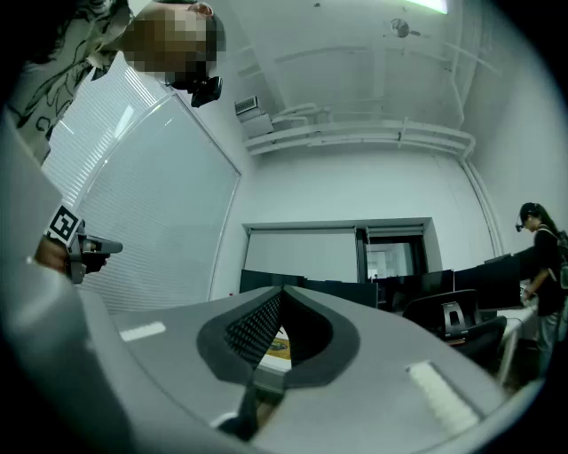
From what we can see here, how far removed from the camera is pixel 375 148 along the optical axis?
1.47 metres

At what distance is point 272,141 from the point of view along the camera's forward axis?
1.81m

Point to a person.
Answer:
[542,265]

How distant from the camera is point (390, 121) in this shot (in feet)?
3.37

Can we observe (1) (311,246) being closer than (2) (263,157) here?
Yes

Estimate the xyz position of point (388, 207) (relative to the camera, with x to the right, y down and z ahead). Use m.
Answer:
(1.041, -0.148, 1.141)

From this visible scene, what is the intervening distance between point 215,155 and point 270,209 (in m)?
0.84

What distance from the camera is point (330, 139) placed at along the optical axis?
1.40 m

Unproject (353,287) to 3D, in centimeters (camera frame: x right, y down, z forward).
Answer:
(32.7, 30.5, 55.2)

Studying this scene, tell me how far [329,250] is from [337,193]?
611 mm

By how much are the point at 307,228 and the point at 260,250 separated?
0.60 meters

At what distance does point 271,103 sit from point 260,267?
92.13 inches

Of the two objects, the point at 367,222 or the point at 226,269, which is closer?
the point at 367,222

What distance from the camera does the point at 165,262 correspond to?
758 millimetres

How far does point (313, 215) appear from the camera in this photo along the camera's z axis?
1.36 m

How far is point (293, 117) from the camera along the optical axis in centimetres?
138.0

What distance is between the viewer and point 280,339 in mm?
738

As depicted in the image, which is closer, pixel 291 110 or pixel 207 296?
pixel 207 296
